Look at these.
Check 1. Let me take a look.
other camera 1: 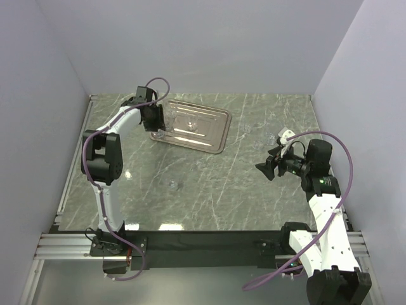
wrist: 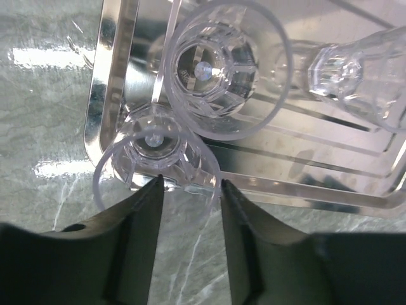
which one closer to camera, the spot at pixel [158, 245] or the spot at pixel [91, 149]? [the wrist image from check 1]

The spot at pixel [91, 149]

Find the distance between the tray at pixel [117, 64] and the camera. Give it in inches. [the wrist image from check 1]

6.5 inches

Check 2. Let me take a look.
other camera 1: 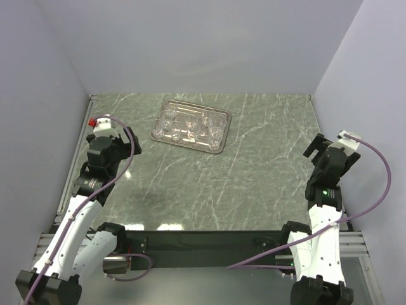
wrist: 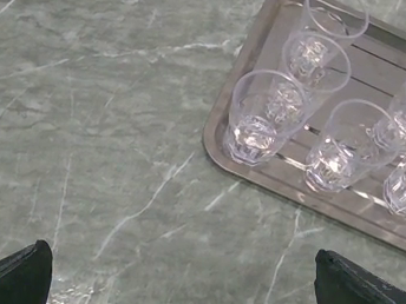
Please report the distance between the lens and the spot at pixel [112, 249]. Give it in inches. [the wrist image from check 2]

14.7 inches

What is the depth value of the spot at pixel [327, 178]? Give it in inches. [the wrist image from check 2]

16.9 inches

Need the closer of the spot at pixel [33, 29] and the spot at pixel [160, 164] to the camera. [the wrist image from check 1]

The spot at pixel [33, 29]

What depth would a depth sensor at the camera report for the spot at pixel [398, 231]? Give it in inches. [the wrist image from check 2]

16.8 inches

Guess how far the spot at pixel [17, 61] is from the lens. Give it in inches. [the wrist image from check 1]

6.0 inches

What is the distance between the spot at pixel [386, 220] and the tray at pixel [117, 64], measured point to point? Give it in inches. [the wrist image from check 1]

13.4 inches

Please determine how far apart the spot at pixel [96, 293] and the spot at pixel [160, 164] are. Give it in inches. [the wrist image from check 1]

5.2 inches

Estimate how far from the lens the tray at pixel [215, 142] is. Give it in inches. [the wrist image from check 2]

16.9 inches

